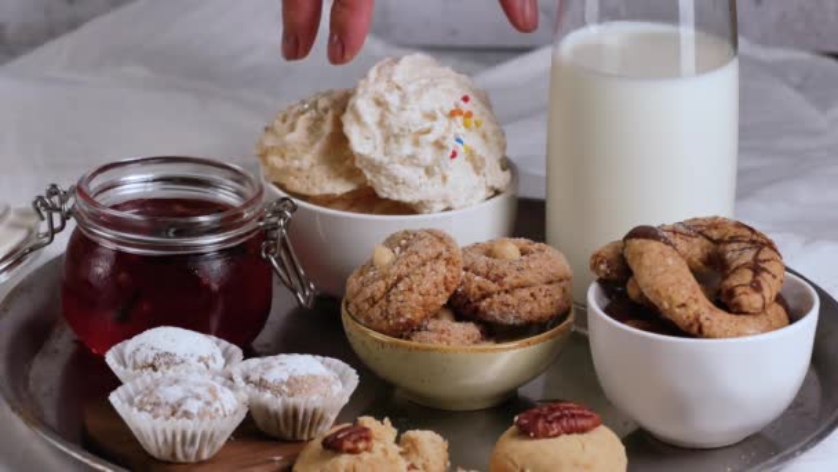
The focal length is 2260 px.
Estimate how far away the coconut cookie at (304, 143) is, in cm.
97.9
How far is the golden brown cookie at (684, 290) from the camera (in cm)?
84.1
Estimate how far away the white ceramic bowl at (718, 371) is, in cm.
85.2
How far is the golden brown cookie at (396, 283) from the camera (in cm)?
88.4
